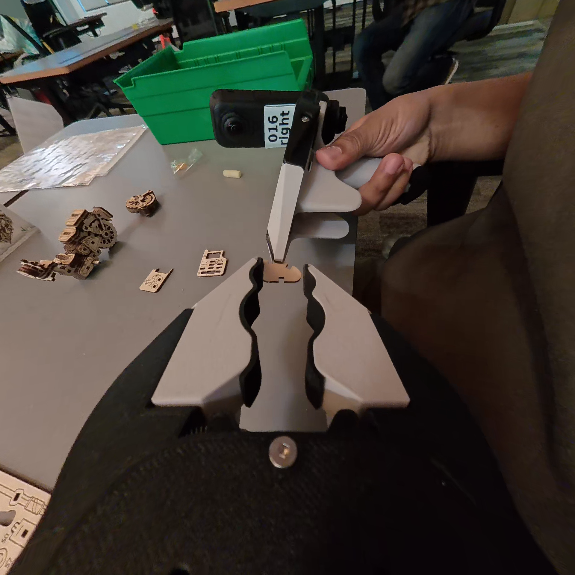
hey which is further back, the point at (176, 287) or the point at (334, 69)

the point at (334, 69)

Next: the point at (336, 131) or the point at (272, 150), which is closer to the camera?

the point at (336, 131)

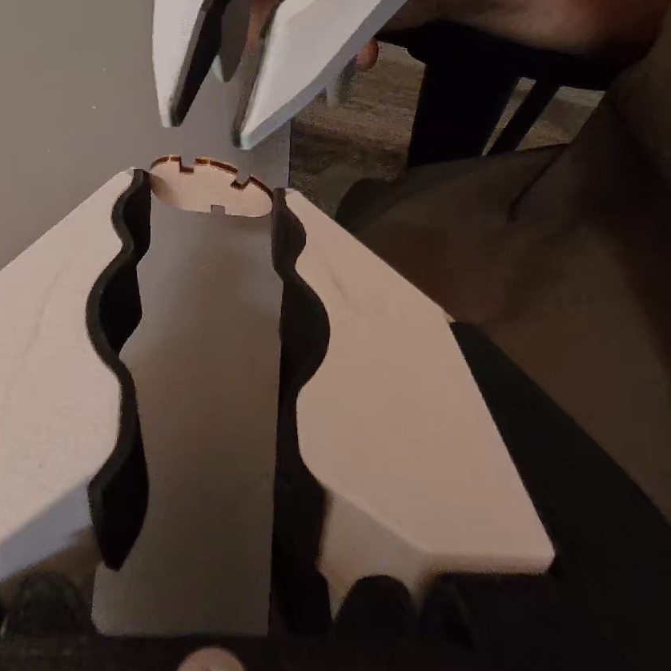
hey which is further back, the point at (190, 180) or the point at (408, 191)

the point at (408, 191)

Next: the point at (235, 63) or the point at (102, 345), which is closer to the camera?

the point at (102, 345)

